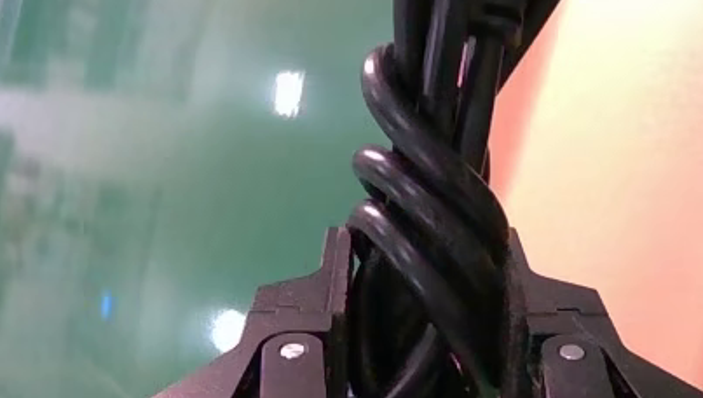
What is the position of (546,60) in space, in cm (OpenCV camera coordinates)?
(9.2, -6.5, 36.0)

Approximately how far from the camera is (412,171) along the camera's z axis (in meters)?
0.144

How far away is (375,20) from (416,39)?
0.329 metres

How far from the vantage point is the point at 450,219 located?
0.458 feet

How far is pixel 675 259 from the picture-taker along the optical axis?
296 mm

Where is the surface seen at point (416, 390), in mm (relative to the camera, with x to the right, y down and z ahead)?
(13, 37, 146)

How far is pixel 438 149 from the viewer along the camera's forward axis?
0.140 meters

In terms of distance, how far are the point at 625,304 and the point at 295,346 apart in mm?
227

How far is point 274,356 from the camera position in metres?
0.116

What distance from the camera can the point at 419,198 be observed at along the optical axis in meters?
0.140

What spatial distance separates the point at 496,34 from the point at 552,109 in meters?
0.220

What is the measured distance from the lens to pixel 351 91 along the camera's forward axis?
0.473m

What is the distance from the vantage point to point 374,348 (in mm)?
150

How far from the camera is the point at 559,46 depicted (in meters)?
0.356

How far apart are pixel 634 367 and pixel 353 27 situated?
0.389 meters

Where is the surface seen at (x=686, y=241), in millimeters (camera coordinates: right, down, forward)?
(132, 17, 294)
